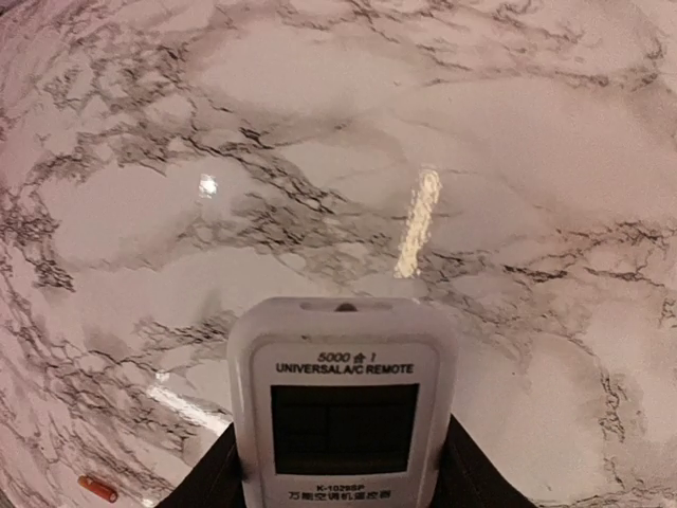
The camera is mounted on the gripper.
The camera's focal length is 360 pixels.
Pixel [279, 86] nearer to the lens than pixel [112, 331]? Yes
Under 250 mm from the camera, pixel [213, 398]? Yes
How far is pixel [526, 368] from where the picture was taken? 143 mm
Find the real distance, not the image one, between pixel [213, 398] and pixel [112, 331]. 89 mm
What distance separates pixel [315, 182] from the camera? 174 mm
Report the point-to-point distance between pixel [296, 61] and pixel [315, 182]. 71 mm
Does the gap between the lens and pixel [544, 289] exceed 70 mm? Yes
